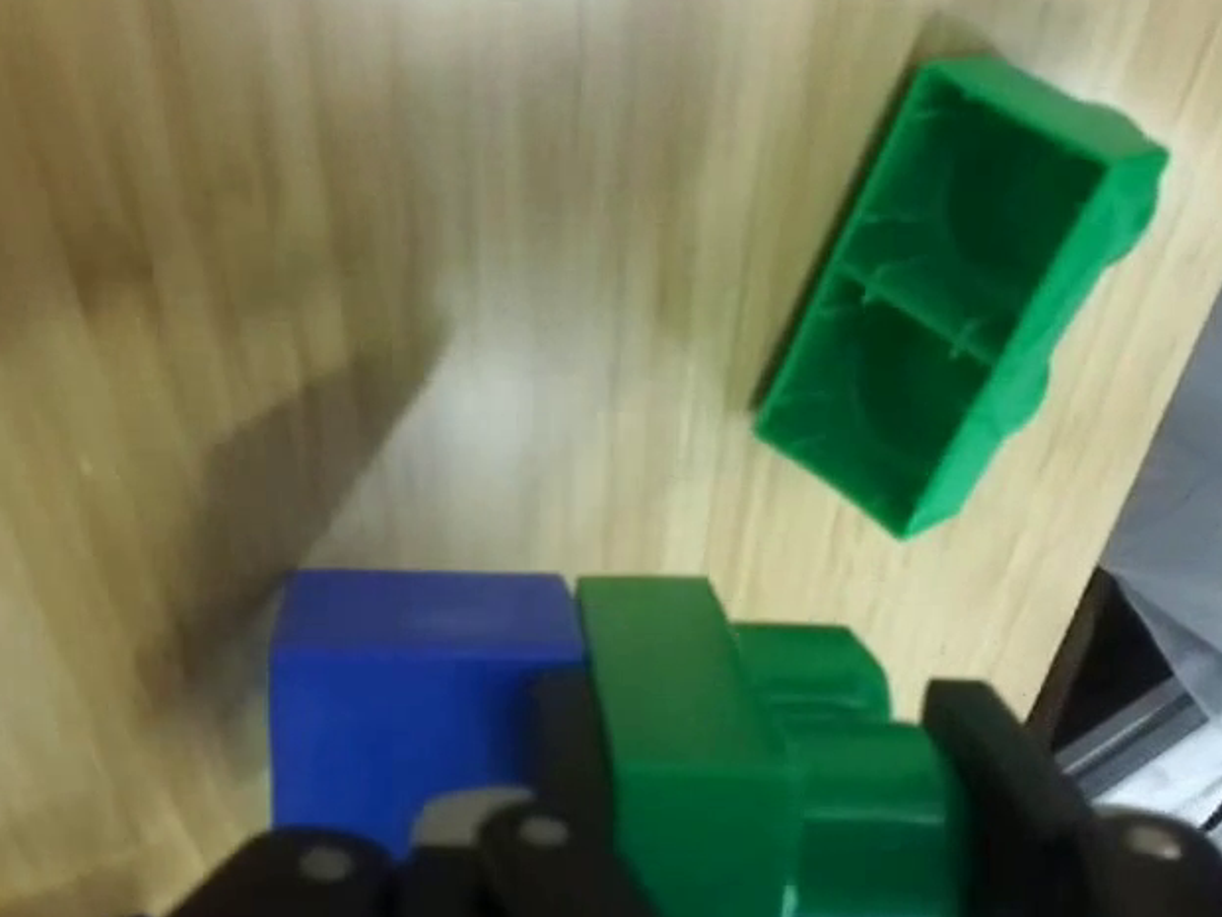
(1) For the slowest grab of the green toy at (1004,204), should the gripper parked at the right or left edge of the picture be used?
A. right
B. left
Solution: B. left
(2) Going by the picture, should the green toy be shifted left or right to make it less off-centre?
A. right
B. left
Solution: B. left
